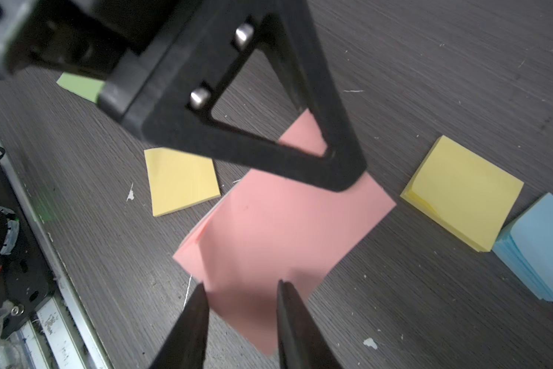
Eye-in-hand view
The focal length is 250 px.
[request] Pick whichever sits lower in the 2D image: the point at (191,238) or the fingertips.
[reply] The fingertips.
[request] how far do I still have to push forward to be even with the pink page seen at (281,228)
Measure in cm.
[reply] ~1.2cm.
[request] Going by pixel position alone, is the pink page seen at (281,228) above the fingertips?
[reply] Yes.
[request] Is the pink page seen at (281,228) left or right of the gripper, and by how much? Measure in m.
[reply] Right: 0.012m.
